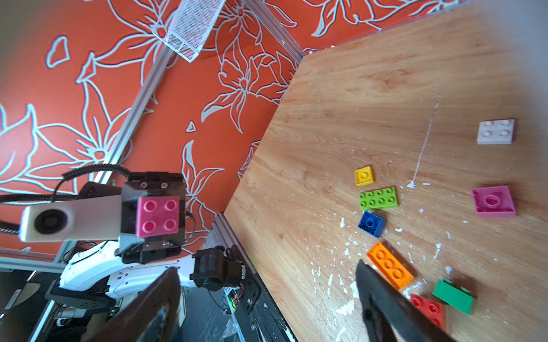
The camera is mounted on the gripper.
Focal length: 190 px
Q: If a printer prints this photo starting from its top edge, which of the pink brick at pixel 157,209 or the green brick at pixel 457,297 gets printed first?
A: The pink brick.
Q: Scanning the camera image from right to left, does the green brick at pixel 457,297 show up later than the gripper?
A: No.
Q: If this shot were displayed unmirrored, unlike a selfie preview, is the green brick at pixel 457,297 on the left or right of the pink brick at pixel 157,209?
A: Right.
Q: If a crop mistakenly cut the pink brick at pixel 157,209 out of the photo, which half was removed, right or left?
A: Left.
